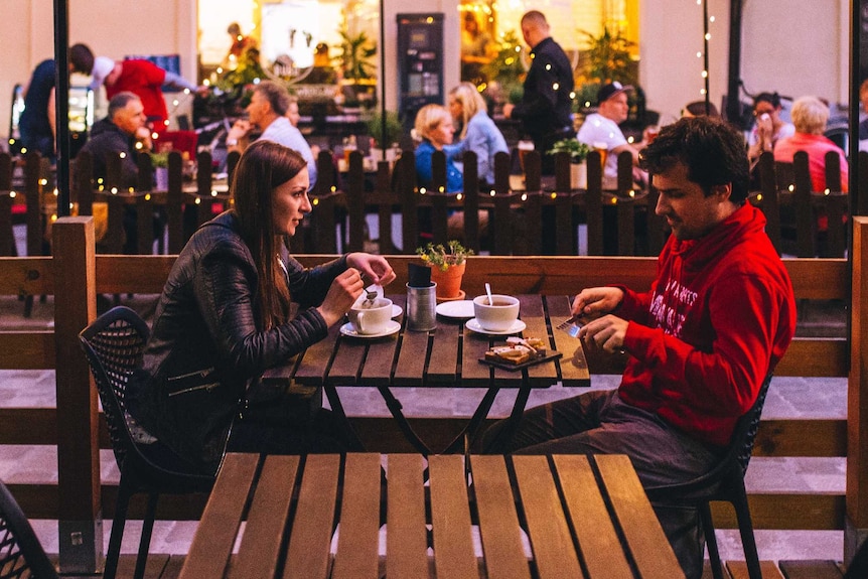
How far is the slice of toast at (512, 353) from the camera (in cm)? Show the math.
Endpoints: (484, 355), (533, 354)
Actual size ~ 11.1 cm
Apparent size = sqrt((533 - 484)**2 + (355 - 354)**2) = 49 px
Focal length ~ 1010 px
Depth = focal length * actual size / apparent size = 1010 * 11.1 / 49 = 228.8 cm
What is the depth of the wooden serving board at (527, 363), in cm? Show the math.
Endpoints: (479, 361), (562, 356)
Actual size ~ 18.8 cm
Apparent size = sqrt((562 - 479)**2 + (361 - 356)**2) = 83 px
Depth = focal length * actual size / apparent size = 1010 * 18.8 / 83 = 228.8 cm
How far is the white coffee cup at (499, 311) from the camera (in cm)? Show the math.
Endpoints: (473, 309), (519, 309)
Actual size ~ 11.6 cm
Apparent size = 519 - 473 = 46 px
Depth = focal length * actual size / apparent size = 1010 * 11.6 / 46 = 254.7 cm
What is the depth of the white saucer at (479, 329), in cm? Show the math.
Endpoints: (464, 326), (525, 328)
Actual size ~ 15.6 cm
Apparent size = sqrt((525 - 464)**2 + (328 - 326)**2) = 61 px
Depth = focal length * actual size / apparent size = 1010 * 15.6 / 61 = 258.3 cm
